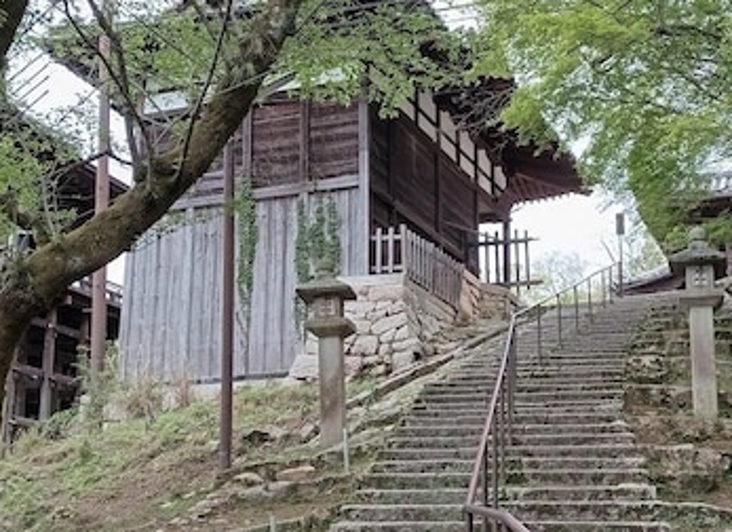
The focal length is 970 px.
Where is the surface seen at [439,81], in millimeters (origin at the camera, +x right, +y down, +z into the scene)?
(871, -2118, 11252)

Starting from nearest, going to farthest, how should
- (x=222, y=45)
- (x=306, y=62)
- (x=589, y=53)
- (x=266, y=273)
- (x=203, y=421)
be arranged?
(x=222, y=45) → (x=306, y=62) → (x=589, y=53) → (x=203, y=421) → (x=266, y=273)

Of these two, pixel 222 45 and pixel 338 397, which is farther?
pixel 338 397

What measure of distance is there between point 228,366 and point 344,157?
6768 mm

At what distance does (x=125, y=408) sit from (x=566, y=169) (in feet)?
41.8

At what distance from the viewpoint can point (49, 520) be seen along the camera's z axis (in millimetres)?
9789

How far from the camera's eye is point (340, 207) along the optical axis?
1574cm

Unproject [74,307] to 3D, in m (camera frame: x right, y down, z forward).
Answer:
(-6.77, 0.99, 24.01)

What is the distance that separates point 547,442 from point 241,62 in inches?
163

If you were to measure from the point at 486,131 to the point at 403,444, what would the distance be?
13.3 m

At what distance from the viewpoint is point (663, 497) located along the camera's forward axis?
7.29 metres

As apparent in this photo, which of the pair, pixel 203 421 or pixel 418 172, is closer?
pixel 203 421

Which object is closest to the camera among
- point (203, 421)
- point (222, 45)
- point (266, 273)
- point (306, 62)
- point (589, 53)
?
point (222, 45)

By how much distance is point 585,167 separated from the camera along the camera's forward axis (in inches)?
517

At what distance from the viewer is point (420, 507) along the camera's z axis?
23.0 feet

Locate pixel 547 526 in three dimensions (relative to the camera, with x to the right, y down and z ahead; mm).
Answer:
(1237, 1774, 6477)

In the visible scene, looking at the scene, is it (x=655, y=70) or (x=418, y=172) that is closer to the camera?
(x=655, y=70)

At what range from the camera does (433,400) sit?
1056cm

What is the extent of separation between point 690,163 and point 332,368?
20.1ft

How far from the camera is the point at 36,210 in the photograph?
395 inches

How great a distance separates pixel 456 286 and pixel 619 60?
6566 millimetres

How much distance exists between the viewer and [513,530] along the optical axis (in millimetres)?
3708

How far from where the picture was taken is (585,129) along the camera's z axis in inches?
483
